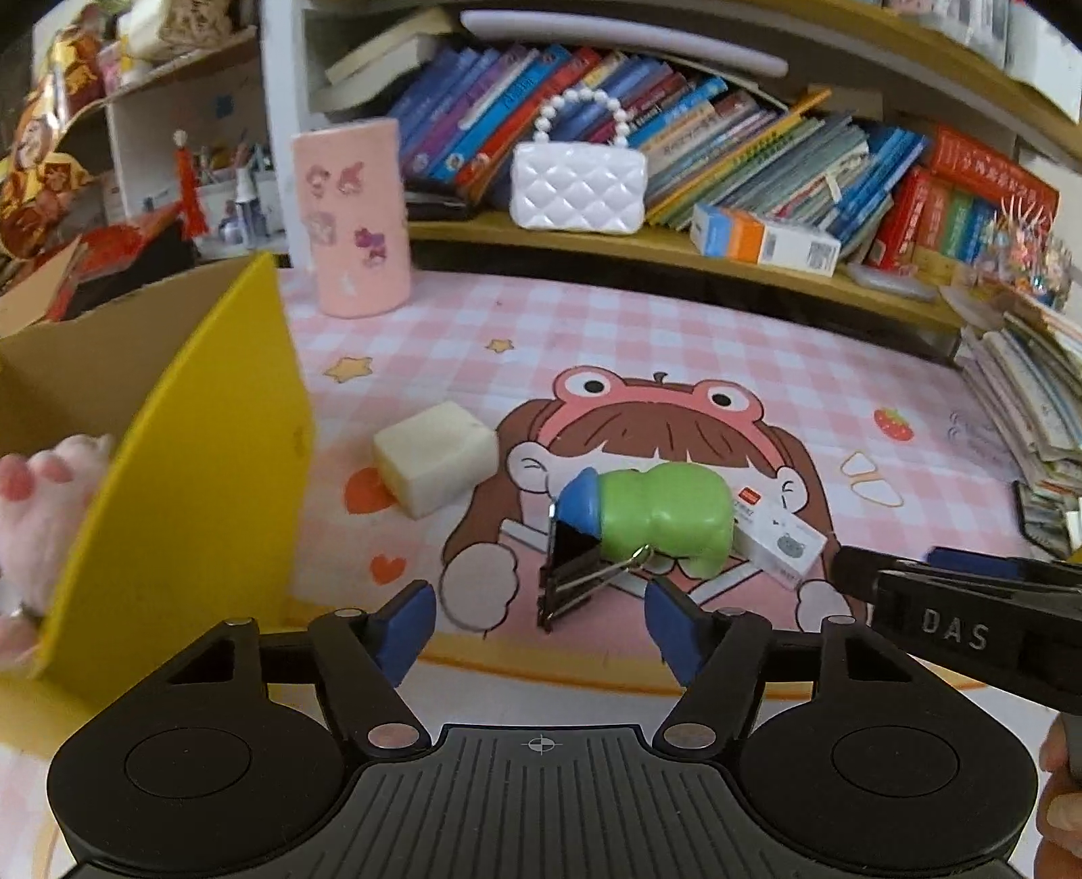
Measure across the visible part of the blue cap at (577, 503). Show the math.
Physical size ≈ 1.7 cm
Opposite edges: (556, 503), (599, 503)
Size in pixels = 599 − 556 = 43 px
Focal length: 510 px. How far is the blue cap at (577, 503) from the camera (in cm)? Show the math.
Depth = focal length × physical size / size in pixels = 510 × 1.7 / 43 = 20.2 cm
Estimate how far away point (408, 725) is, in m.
0.062
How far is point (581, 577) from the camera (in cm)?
18.5
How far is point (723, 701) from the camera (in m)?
0.067
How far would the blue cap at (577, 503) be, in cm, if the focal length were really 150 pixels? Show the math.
Depth = focal length × physical size / size in pixels = 150 × 1.7 / 43 = 5.9 cm
